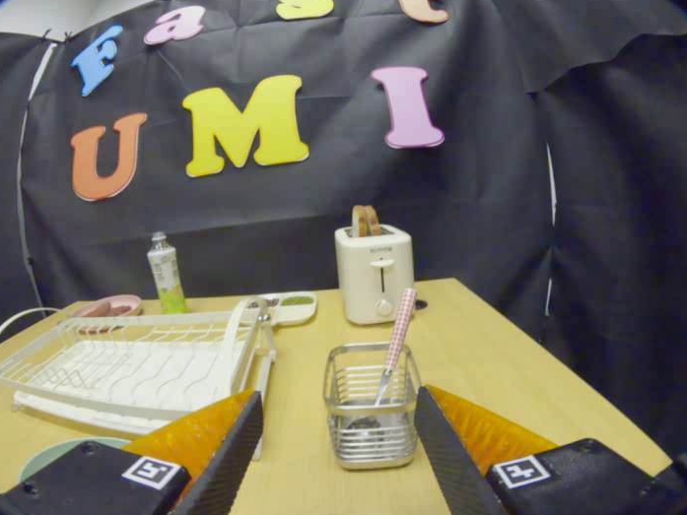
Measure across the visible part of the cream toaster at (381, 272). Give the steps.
Actual size ≈ 12.4 cm
Endpoints: (338, 276), (413, 270)
Apparent size = √((413 − 338)² + (276 − 270)²) = 75 px
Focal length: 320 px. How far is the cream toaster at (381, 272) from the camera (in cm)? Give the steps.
Distance from the camera = focal length × actual size / apparent size = 320 × 12.4 / 75 = 52.9 cm
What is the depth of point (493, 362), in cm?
36.1
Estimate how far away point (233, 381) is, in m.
0.252
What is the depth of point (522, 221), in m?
0.792
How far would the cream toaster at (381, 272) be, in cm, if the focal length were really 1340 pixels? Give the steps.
Distance from the camera = focal length × actual size / apparent size = 1340 × 12.4 / 75 = 221.5 cm
